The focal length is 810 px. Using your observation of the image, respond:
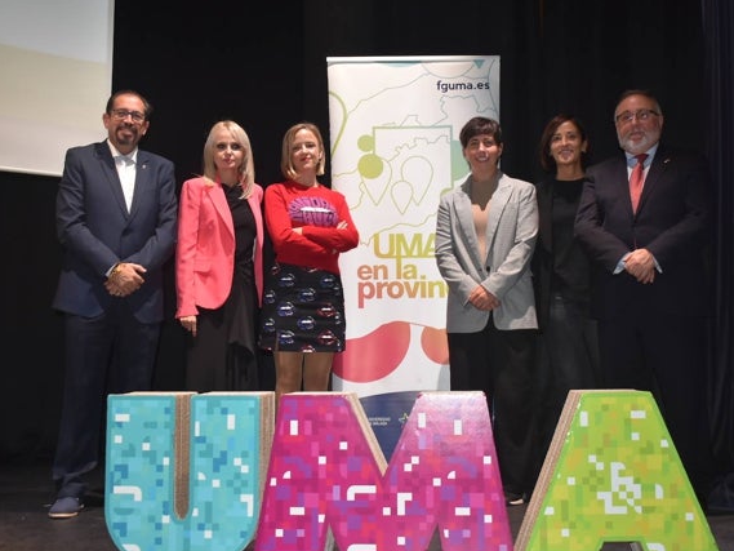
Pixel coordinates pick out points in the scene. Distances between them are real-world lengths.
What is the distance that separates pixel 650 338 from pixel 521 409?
58 centimetres

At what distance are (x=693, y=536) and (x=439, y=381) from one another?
1904 mm

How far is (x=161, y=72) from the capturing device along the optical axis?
14.5 ft

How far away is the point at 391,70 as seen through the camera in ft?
12.6

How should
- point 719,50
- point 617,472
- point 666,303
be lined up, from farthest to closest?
point 719,50 → point 666,303 → point 617,472

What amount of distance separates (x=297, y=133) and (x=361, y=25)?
3.90 feet

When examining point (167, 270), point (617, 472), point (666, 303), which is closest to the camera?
point (617, 472)

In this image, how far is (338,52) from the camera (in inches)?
170

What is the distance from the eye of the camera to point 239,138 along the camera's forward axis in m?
3.36

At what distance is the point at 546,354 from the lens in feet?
11.9

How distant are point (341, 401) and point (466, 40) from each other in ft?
9.02

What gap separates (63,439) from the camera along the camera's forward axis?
124 inches

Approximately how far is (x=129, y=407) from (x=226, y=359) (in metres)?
1.15

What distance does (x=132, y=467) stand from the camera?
6.75ft

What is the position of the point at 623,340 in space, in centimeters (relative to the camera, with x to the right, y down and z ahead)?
(98, 25, 309)

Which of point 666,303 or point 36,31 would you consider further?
point 36,31

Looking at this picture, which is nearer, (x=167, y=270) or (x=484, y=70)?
(x=484, y=70)

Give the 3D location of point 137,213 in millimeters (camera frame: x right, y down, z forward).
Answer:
(-916, -247, 3252)

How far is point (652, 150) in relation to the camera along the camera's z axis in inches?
126

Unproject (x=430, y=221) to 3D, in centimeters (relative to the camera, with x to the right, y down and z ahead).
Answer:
(30, -25, 380)

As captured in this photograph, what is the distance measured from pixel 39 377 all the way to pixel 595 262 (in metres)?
3.02

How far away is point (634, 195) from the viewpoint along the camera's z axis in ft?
10.4

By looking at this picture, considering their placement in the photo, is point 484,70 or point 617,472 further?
point 484,70
